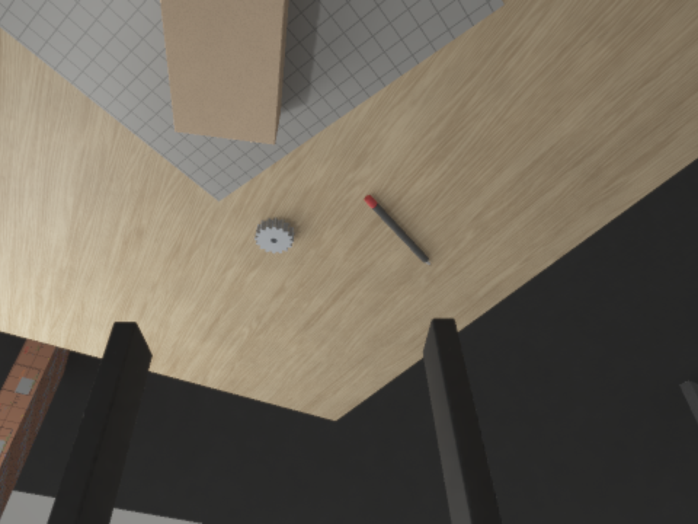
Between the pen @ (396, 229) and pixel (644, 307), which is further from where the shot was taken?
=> pixel (644, 307)
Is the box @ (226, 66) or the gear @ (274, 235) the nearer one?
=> the box
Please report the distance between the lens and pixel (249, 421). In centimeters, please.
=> 261.9 centimeters
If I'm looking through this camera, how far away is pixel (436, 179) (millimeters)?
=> 527 millimeters
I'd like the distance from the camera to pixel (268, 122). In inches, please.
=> 16.4 inches
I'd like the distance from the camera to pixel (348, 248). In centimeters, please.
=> 60.6 centimeters
